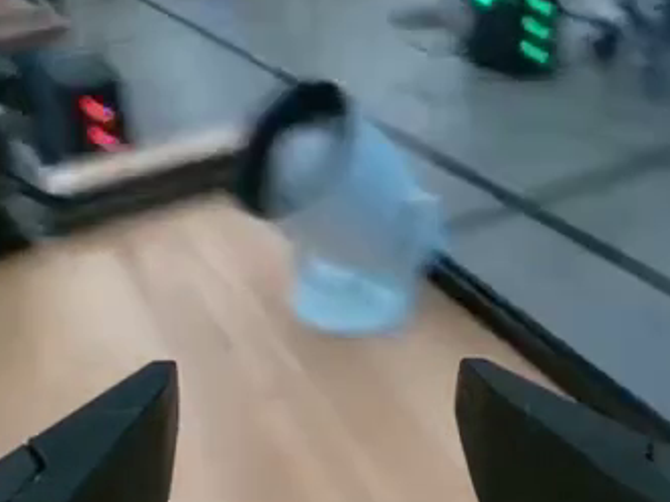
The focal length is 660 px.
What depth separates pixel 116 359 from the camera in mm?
515

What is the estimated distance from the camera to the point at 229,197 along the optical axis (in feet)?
2.460

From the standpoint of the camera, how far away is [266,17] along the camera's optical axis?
5.062m

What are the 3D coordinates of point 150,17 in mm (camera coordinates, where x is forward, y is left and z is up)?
(5126, 1466, 1848)

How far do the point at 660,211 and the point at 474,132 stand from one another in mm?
919

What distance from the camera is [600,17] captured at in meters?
3.689

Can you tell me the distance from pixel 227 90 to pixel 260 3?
191.1 centimetres

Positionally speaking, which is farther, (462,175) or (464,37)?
(464,37)

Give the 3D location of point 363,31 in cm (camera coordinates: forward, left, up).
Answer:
(453.7, -17.5, 148.0)

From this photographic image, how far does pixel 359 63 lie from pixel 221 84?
834mm

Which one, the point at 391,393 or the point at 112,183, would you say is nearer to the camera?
the point at 391,393

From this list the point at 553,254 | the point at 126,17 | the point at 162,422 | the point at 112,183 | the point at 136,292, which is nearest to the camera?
the point at 162,422

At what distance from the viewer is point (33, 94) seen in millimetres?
2237

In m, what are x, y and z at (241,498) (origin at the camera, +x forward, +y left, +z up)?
(0.397, 0.058, -0.154)

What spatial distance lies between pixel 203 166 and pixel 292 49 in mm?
3697

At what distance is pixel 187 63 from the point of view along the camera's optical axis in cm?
417.1

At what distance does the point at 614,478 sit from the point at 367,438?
1.254 ft

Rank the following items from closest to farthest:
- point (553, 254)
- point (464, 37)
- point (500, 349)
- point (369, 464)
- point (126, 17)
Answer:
point (369, 464) < point (500, 349) < point (553, 254) < point (464, 37) < point (126, 17)

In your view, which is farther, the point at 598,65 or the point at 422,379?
the point at 598,65

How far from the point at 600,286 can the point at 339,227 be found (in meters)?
1.723

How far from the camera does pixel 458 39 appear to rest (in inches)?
162.36

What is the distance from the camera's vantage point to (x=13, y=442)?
440 mm

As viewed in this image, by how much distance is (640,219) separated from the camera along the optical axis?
232.2 centimetres
